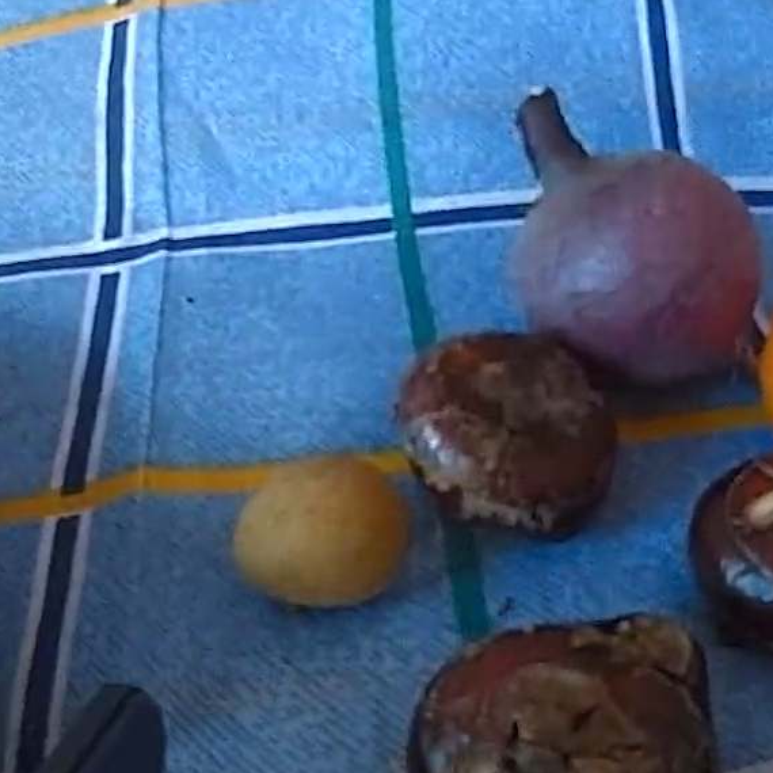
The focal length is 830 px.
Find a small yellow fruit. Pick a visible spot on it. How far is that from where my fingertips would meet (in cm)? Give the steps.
Where the fingertips would meet: at (470, 685), depth ≈ 13.1 cm
Small yellow fruit: at (323, 529), depth ≈ 13.1 cm
Forward = object depth - fingertip depth = 13.1 - 13.1 = 0.0 cm
Right of the fingertips ≈ -2.4 cm
Down from the fingertips ≈ -2.5 cm
Straight-line distance = √(forward² + right² + down²) = √(0.0² + (-2.4)² + (-2.5)²) = 3.5 cm
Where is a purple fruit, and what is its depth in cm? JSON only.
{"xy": [632, 269], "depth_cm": 14.6}
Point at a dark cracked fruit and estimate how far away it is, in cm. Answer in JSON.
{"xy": [564, 764], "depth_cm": 9.8}
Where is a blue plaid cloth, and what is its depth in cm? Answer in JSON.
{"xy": [252, 194], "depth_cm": 20.9}
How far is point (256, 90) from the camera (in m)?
0.207
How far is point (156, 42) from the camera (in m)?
0.202
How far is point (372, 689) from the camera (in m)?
0.133
